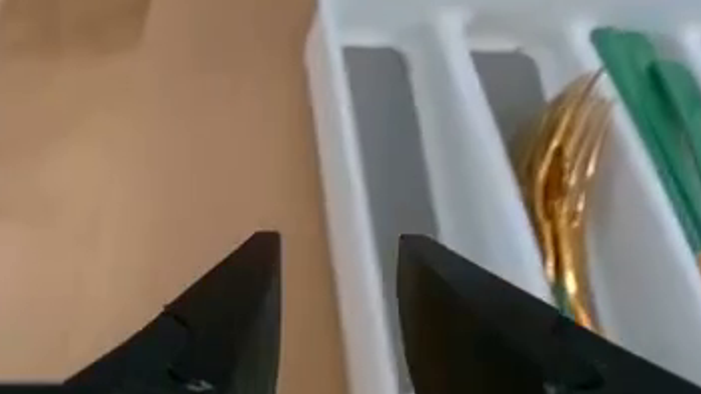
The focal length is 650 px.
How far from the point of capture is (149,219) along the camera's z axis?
0.651 feet

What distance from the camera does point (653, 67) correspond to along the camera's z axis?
0.277 meters

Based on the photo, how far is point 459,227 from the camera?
0.228 meters

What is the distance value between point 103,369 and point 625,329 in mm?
217

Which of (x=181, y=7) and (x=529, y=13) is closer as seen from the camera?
(x=181, y=7)

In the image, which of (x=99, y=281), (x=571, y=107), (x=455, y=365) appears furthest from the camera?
(x=571, y=107)

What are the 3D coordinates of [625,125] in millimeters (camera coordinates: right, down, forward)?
(98, -27, 248)

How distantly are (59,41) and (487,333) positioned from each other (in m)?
0.182

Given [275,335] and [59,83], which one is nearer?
[275,335]

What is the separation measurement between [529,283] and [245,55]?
4.73 inches

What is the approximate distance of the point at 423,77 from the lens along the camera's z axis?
0.800ft

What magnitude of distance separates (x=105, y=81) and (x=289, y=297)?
93mm

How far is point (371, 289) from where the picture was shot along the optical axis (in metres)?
0.194

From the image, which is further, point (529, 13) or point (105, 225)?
point (529, 13)

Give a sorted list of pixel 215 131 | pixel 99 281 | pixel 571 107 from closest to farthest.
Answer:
1. pixel 99 281
2. pixel 215 131
3. pixel 571 107

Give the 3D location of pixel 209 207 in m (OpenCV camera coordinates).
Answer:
(-0.046, 0.003, 0.207)

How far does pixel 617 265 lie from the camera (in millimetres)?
244

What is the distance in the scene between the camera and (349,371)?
20.8cm

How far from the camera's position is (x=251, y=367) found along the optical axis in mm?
72

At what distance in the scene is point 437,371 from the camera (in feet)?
0.293

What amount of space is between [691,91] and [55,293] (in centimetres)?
25.2

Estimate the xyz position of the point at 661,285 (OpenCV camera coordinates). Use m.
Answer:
(0.102, 0.029, 0.233)

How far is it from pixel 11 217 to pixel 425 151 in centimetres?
14.1
